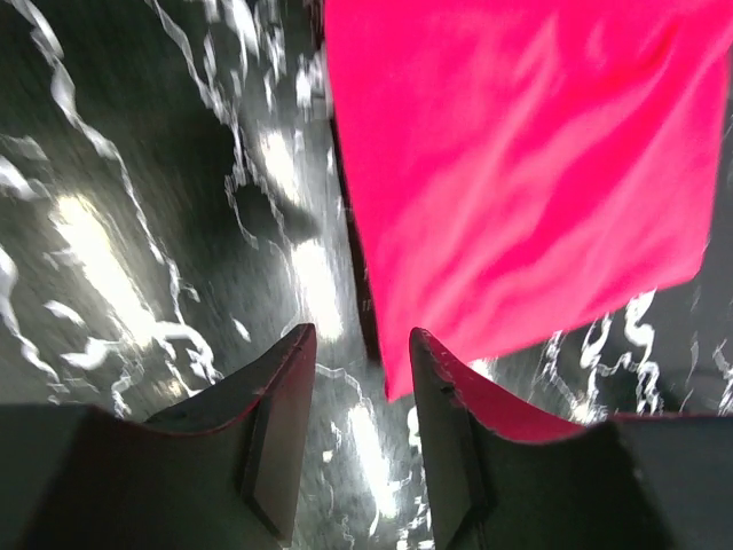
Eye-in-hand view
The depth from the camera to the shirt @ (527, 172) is 0.211m.
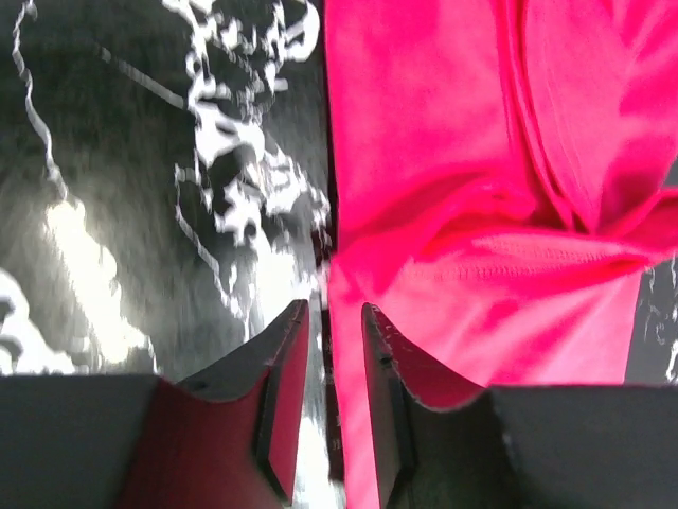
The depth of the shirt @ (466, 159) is 0.193m.
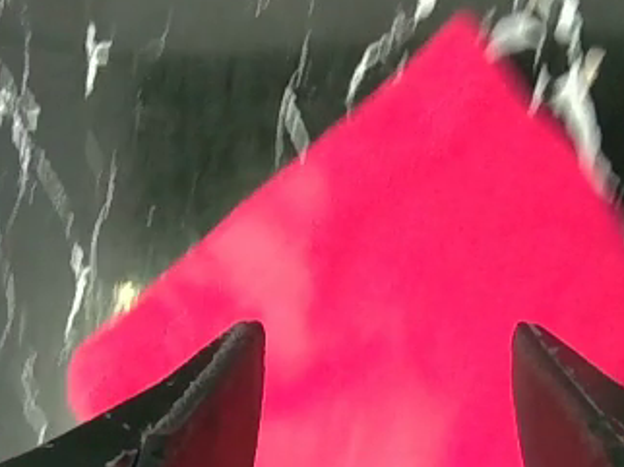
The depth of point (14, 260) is 0.247m.
